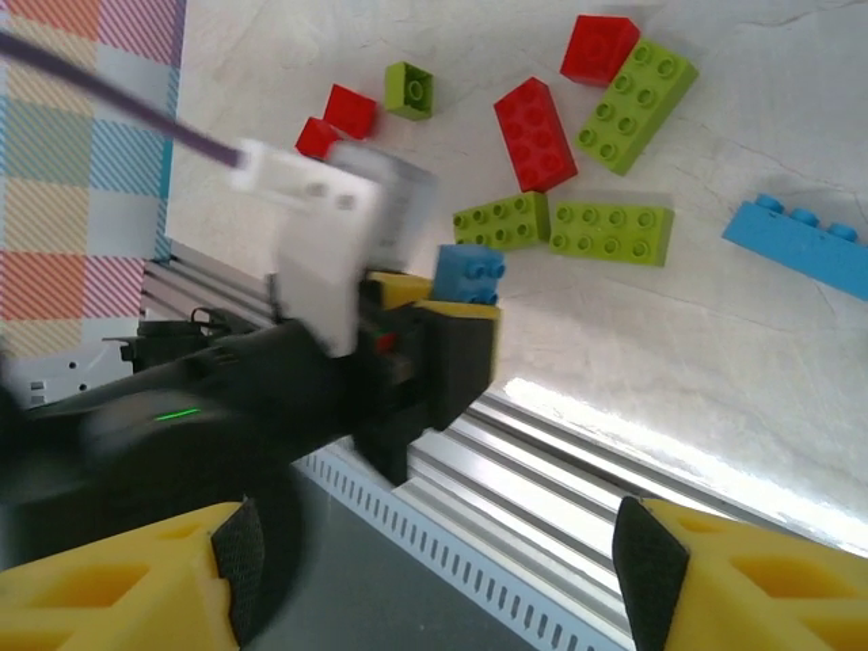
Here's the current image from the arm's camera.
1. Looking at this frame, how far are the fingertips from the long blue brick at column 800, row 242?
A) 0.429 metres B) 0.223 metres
B
